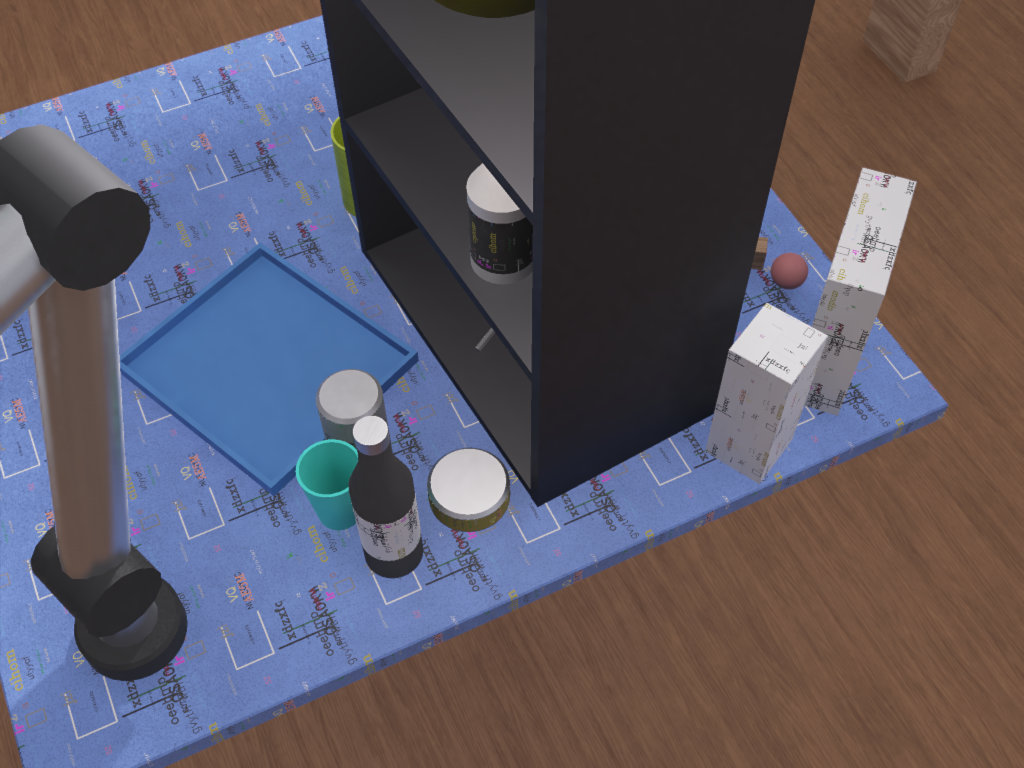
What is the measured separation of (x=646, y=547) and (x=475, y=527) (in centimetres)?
17.9

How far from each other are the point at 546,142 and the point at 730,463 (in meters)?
0.554

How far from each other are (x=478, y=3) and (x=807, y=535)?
1.275 m

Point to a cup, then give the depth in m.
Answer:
(329, 477), 1.256 m

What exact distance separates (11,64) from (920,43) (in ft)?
6.376

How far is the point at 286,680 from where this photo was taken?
3.829 feet

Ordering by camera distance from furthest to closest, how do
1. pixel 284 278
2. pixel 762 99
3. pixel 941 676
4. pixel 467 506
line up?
pixel 941 676 → pixel 284 278 → pixel 467 506 → pixel 762 99

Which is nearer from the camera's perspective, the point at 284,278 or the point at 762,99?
the point at 762,99

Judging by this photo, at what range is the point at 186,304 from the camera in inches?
55.25

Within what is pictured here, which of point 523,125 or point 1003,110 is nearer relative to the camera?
point 523,125

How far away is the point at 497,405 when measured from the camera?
1325mm

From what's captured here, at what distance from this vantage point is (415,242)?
1.458 metres

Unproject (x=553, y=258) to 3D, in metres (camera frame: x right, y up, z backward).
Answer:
(0.032, 0.097, -0.950)

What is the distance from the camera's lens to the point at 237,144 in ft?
5.160

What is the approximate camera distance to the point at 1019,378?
2.181m

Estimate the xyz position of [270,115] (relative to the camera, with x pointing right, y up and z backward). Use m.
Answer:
(-0.317, 0.352, -1.602)

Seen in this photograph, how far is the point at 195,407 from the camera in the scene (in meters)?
1.341

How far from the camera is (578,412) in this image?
1162 mm

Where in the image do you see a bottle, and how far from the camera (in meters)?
(497, 231), 1.089 meters
